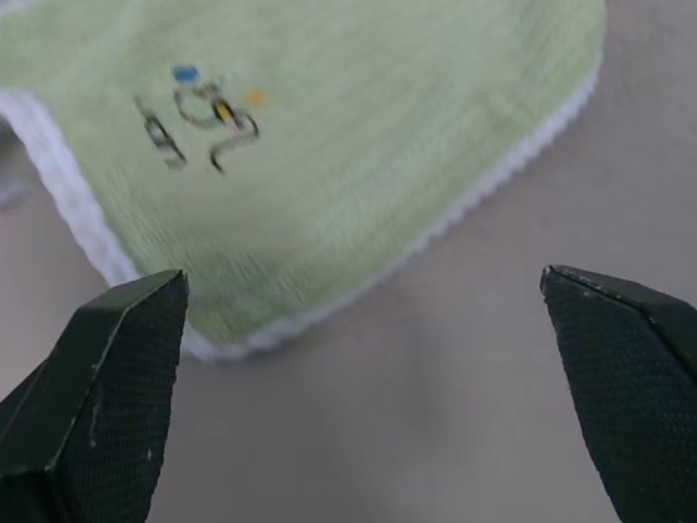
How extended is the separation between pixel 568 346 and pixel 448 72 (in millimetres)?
135

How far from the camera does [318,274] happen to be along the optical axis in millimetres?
167

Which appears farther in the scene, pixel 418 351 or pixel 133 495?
pixel 418 351

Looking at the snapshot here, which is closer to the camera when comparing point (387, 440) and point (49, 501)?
point (49, 501)

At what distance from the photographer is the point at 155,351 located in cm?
8.6

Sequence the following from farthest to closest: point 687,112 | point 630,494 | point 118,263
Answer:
point 687,112
point 118,263
point 630,494

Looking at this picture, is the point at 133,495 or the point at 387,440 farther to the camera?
the point at 387,440

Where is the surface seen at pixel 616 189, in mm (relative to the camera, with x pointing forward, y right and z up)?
(200, 89, 24)

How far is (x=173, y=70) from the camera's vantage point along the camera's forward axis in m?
0.18

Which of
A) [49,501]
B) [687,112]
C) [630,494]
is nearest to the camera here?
[49,501]

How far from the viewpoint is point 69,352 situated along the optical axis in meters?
0.07

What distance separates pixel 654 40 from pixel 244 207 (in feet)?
0.63

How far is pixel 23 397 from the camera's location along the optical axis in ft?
0.21

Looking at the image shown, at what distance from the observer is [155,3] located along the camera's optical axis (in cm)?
18.9

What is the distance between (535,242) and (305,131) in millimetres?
79

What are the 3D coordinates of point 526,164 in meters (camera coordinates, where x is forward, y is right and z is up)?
(0.201, 0.060, 0.033)

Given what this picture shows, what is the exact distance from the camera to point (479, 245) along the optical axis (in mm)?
181

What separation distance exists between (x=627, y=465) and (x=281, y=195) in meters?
0.12

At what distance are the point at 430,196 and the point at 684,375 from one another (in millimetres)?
123

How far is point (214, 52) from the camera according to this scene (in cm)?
18.7

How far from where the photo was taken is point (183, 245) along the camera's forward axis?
15.4 centimetres

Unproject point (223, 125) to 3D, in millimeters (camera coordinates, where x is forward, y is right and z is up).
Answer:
(176, -38, 42)

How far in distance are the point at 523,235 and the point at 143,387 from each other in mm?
137
